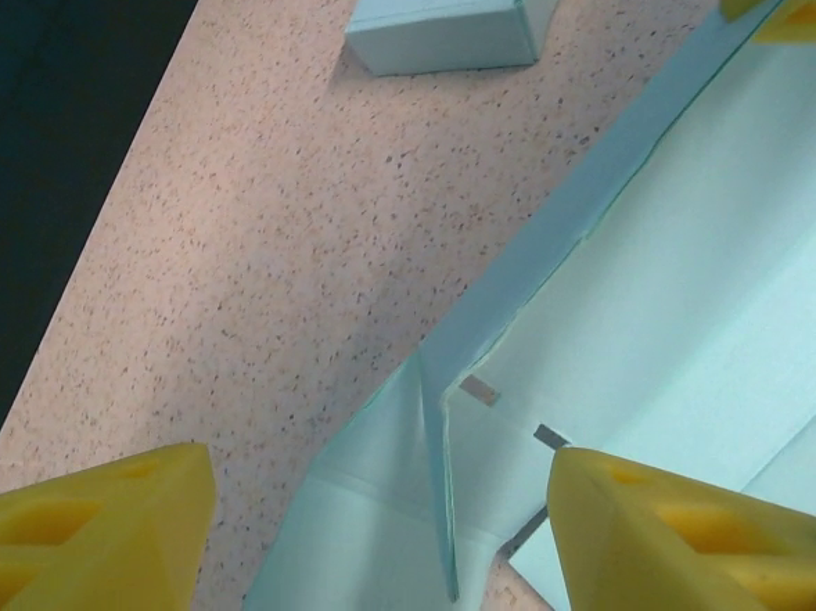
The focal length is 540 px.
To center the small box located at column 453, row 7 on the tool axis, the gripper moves 3.5 centimetres to the right and 7.1 centimetres up.
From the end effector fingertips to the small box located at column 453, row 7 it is 25.1 centimetres.
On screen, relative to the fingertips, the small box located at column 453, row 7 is higher.
